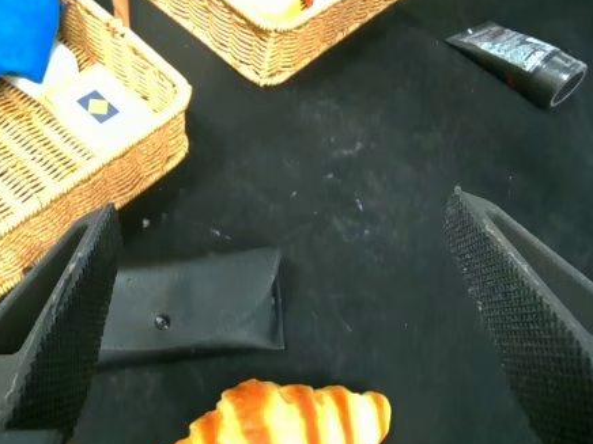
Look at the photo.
Q1. Please, the length of the tube in centimeters? Round it.
A1. About 13 centimeters.

Q2. From this photo, how wide is the tube in centimeters? Round it.
A2. About 5 centimeters.

Q3. Please tell me whether the striped croissant or the tube is farther from the camera.
A3. The tube.

